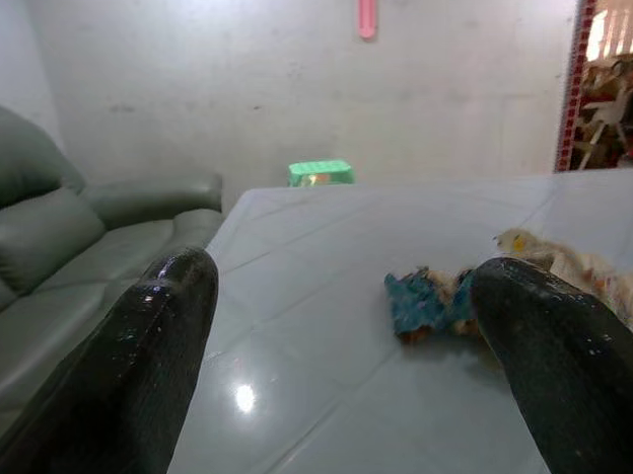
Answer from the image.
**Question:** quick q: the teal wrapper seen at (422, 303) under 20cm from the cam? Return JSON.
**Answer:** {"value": false}

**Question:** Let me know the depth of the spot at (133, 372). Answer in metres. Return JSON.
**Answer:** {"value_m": 0.060}

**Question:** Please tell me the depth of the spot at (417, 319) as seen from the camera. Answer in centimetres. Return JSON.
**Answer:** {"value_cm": 32.1}

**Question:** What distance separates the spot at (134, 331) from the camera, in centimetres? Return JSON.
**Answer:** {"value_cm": 6.6}

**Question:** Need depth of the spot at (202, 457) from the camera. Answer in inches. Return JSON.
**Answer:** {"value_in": 9.0}

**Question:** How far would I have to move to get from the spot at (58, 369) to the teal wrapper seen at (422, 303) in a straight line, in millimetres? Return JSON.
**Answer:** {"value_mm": 300}

